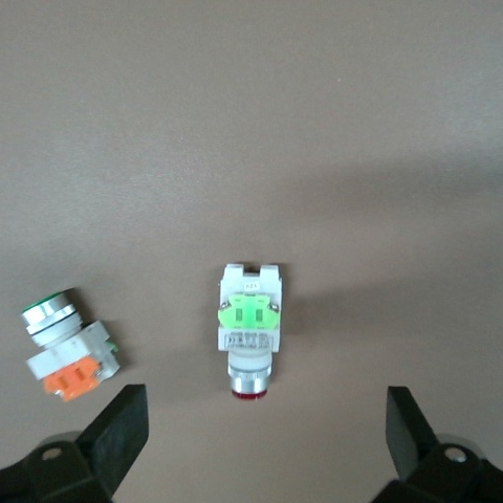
> If the hand sits mid-frame, which side of it, left or right, has less room to spare because of the orange block at 67,351?
left
> If this image were spun half a turn, would the gripper appear left of the orange block at 67,351?
yes
